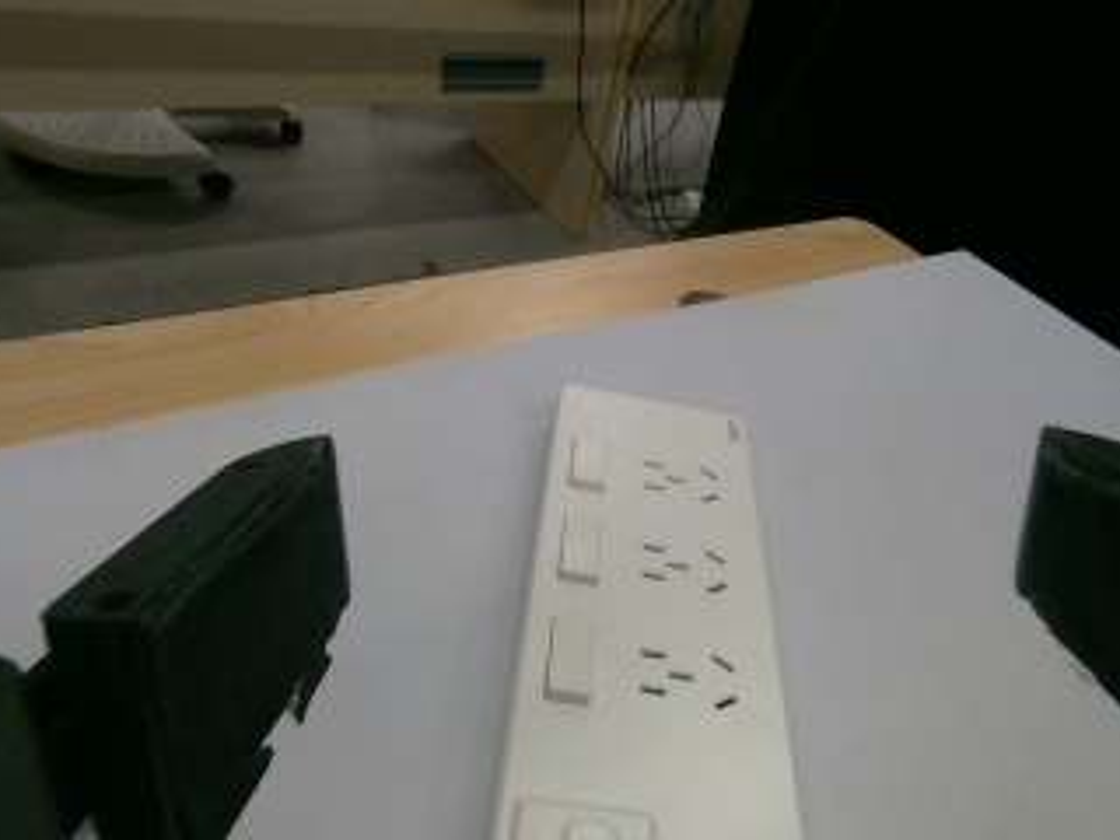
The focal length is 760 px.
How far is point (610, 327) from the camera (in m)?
0.43
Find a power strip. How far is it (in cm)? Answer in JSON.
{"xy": [645, 754], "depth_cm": 21.7}
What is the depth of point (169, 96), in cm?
119.2
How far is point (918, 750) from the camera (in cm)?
26.3
